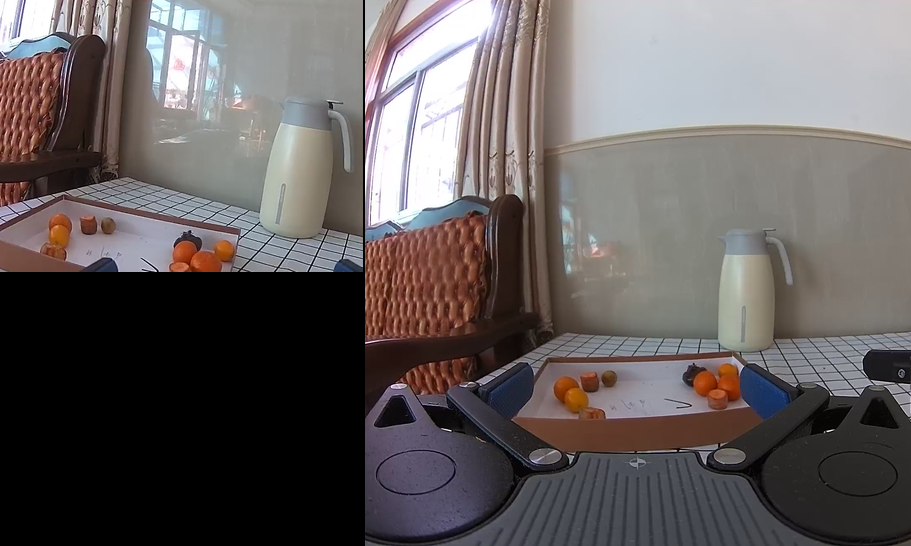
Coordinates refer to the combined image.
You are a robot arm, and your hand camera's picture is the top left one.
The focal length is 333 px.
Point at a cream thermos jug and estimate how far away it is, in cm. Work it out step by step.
Location: (303, 170)
Edges: (296, 237), (323, 99)
Size in the image = sqrt((323 - 296)**2 + (237 - 99)**2) = 141 px
Real size ~ 26.8 cm
Distance = focal length * real size / size in the image = 333 * 26.8 / 141 = 63.3 cm
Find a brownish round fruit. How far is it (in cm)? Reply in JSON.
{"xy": [109, 225], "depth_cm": 53.1}
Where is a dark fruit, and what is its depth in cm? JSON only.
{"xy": [188, 237], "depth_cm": 50.8}
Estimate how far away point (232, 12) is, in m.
0.76
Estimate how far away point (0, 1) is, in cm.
155.6
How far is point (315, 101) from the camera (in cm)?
59.1
